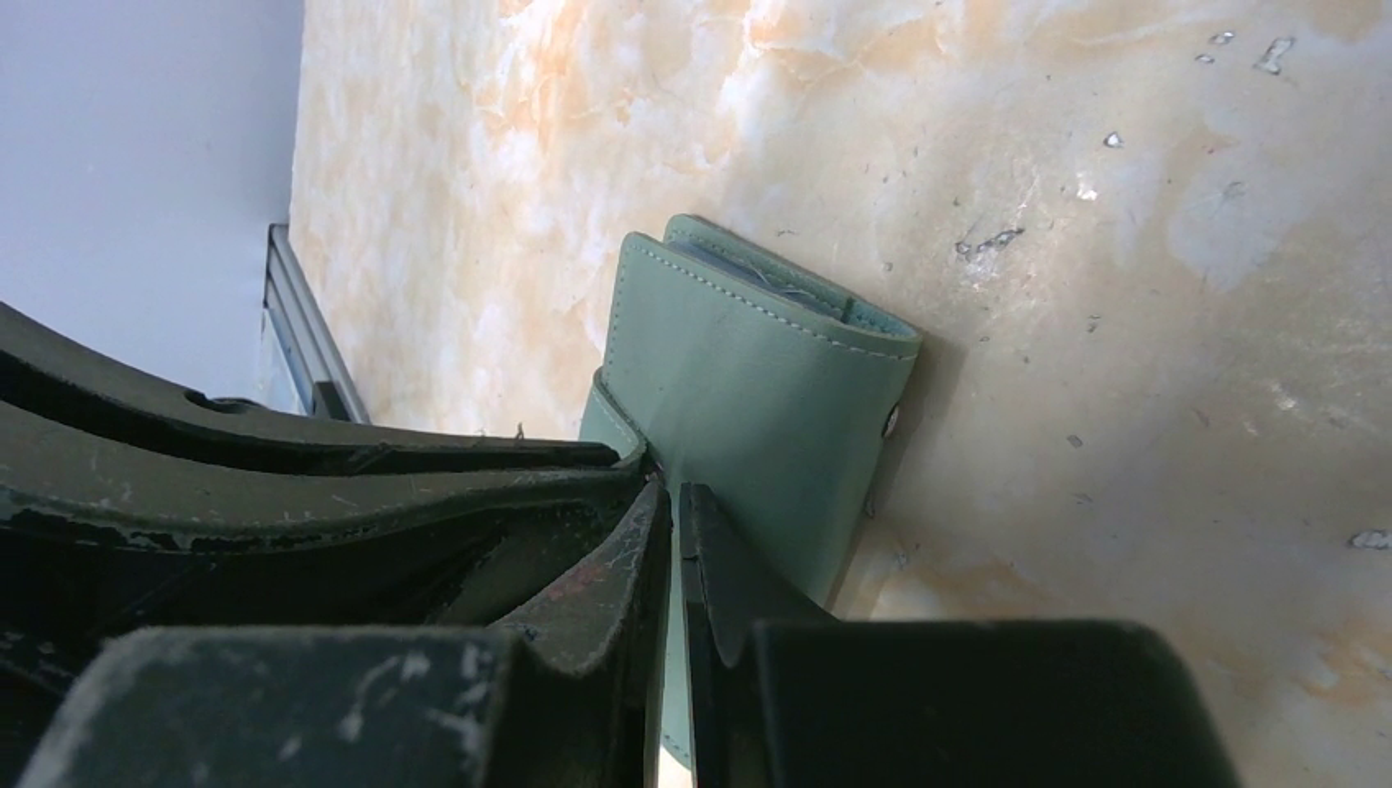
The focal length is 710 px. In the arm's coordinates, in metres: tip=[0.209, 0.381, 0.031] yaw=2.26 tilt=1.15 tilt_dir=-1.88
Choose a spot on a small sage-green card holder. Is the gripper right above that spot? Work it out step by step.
Small sage-green card holder: pixel (750, 376)
Going straight down, the gripper lands at: (677, 496)
Offset right in the image ~ 0.018 m
Offset up in the image ~ 0.024 m
Image right, in the arm's axes = (cos(yaw), sin(yaw)) = (cos(2.26), sin(2.26)) = (-0.636, 0.772)
Image up, in the arm's axes = (-sin(yaw), cos(yaw)) = (-0.772, -0.636)
Move = offset right * image right + offset up * image up = 0.018 * (-0.636, 0.772) + 0.024 * (-0.772, -0.636) = (-0.030, -0.001) m
Target = tip + move = (0.209, 0.381) + (-0.030, -0.001) = (0.179, 0.380) m
Length of the move = sqrt((-0.030)**2 + (-0.001)**2) = 0.030 m
Lined up (within 0.02 m)? 0.030 >= 0.02, so no
